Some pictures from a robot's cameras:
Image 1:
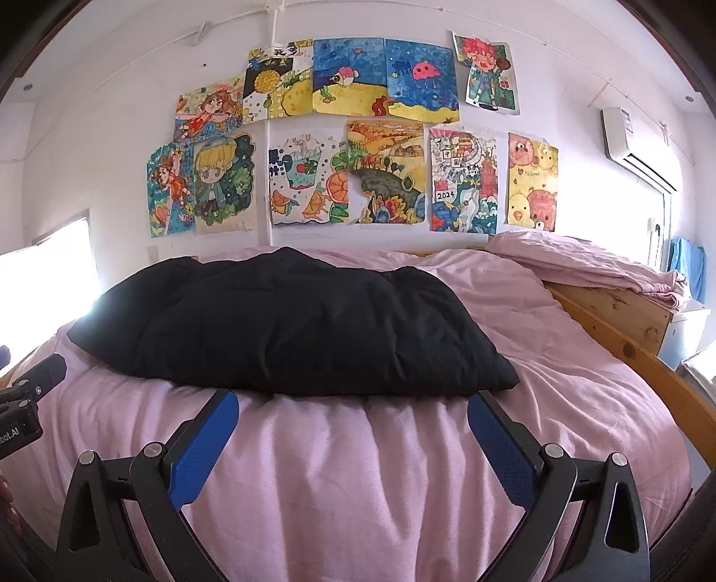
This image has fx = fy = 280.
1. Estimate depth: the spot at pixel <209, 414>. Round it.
9 centimeters
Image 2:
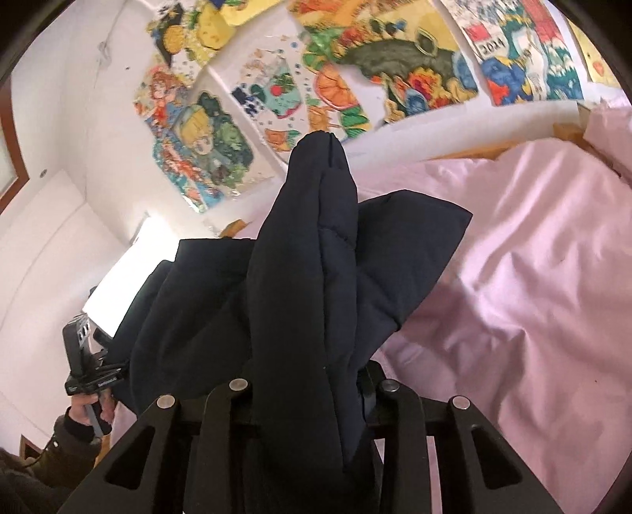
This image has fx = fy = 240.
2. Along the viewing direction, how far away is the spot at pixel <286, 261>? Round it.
10 centimeters
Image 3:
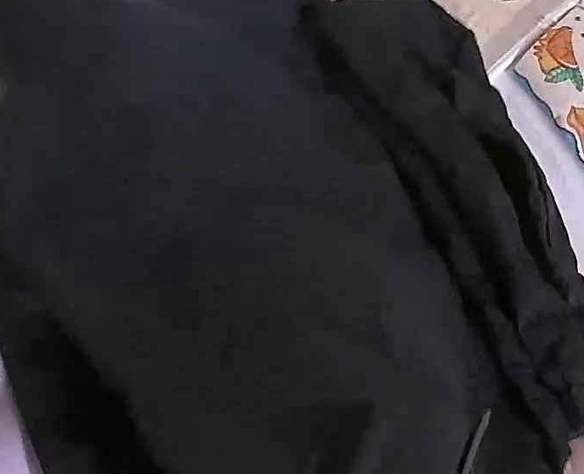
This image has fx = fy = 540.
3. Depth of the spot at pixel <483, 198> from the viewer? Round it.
42 centimeters
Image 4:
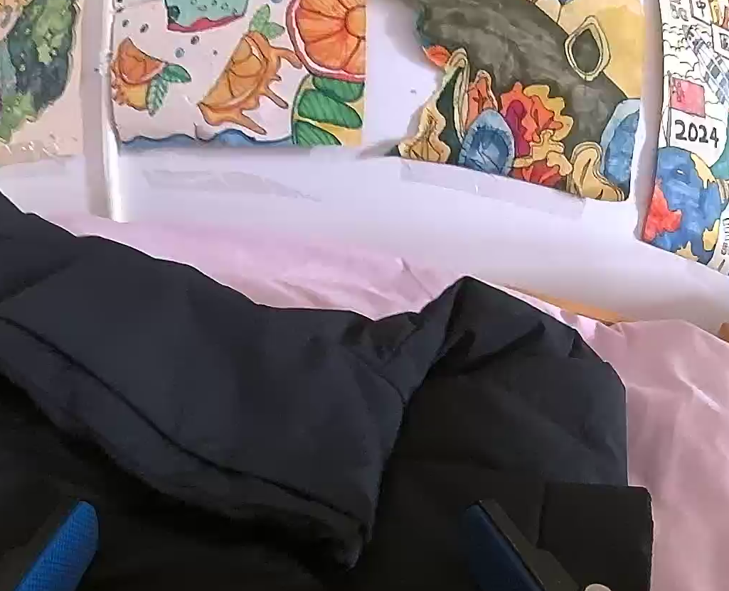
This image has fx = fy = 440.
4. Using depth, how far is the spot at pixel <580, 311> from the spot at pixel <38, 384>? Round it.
39 centimeters
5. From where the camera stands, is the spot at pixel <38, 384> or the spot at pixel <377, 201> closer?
the spot at pixel <38, 384>
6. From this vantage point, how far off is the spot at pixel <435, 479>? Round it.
14 centimeters
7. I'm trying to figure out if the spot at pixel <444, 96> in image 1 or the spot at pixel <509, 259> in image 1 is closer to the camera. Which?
the spot at pixel <509, 259> in image 1
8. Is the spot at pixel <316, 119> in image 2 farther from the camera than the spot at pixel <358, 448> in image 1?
yes
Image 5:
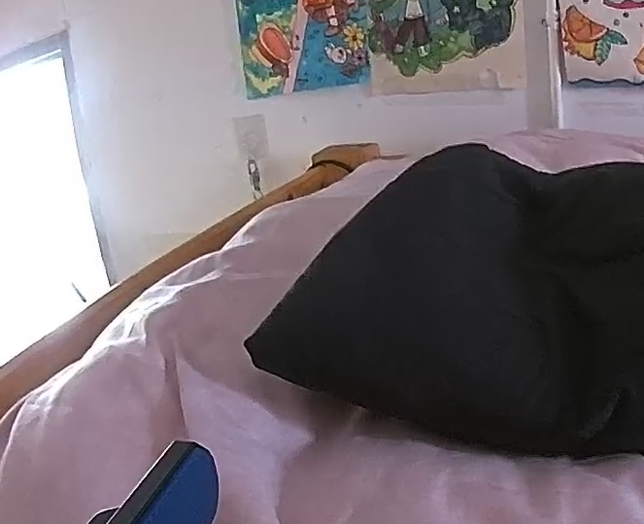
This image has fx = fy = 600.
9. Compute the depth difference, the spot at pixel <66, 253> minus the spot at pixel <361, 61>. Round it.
51 centimeters
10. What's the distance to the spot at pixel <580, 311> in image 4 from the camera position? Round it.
36 centimeters
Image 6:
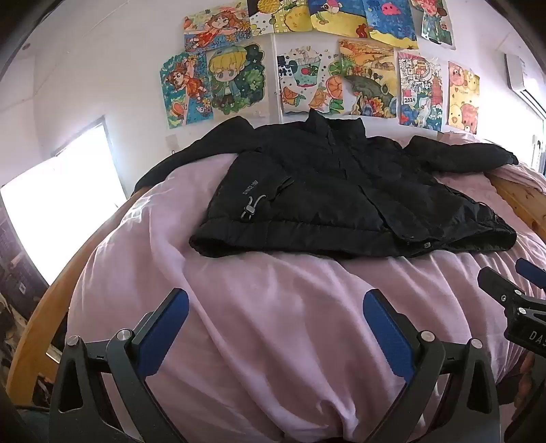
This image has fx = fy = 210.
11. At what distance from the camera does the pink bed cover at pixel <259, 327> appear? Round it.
15 centimeters
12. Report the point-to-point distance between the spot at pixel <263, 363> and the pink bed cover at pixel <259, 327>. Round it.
3 centimeters
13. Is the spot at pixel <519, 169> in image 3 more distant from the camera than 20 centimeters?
yes
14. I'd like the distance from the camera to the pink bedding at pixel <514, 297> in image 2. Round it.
16 centimeters
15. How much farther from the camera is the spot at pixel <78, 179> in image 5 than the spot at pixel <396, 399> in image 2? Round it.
129 centimeters
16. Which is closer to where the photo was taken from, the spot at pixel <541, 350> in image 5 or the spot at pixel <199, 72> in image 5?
the spot at pixel <541, 350> in image 5
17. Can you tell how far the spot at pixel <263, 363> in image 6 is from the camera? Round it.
13 centimeters
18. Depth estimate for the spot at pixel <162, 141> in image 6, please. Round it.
93 centimeters
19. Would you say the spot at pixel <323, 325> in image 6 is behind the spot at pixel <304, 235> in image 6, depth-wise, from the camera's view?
no
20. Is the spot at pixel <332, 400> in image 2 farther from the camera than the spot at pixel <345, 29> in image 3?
no
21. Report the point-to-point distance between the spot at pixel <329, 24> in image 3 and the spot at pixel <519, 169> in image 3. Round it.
21 centimeters
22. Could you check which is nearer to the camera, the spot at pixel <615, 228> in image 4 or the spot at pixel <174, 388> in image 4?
the spot at pixel <174, 388> in image 4
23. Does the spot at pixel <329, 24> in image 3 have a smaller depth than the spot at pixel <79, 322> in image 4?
no
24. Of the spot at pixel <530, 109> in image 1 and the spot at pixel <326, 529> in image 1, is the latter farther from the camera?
no
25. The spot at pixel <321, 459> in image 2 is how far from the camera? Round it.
6 centimeters
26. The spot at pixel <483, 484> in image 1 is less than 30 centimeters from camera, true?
yes
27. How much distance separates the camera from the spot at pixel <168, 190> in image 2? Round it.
94 centimeters
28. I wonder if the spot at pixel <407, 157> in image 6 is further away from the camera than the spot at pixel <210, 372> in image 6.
yes
